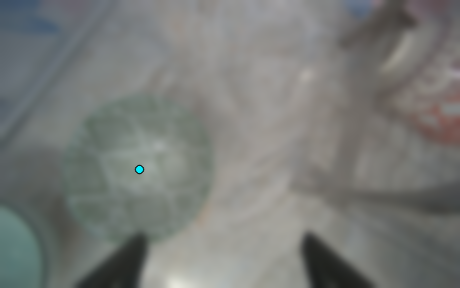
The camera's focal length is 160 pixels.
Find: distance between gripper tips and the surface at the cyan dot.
Around 14.1 centimeters.
